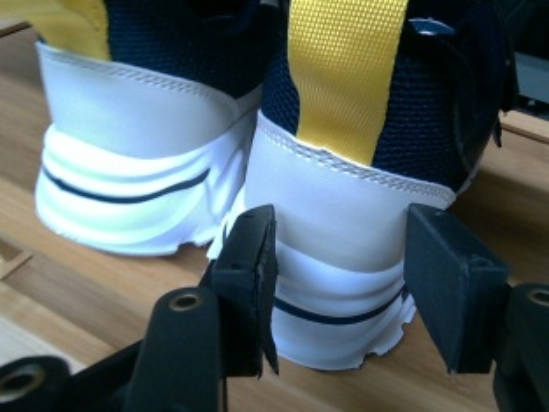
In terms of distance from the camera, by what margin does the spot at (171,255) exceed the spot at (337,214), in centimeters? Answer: 5.1
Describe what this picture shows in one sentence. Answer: A black gripper is positioned around the heel of one of two white and dark sneakers with yellow heel straps, sitting on a wooden surface.
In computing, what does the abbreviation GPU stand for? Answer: Graphics processing unit
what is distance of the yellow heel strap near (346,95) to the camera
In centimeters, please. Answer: 9.8
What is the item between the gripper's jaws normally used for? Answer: Wearing on the foot
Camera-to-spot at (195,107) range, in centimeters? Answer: 13.7
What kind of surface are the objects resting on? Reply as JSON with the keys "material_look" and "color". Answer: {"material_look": "wood", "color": "light brown"}
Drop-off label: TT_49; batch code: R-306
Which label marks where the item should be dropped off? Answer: TT_49
